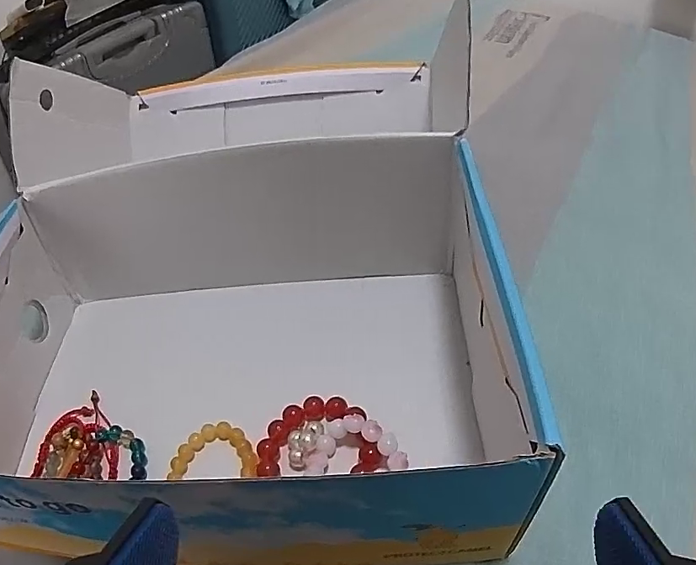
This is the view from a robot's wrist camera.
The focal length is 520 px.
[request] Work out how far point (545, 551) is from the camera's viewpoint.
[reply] Roughly 233 mm
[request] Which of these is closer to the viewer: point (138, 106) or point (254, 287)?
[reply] Point (254, 287)
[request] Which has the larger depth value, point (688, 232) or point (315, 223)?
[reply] Point (688, 232)
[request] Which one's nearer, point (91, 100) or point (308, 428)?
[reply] Point (308, 428)
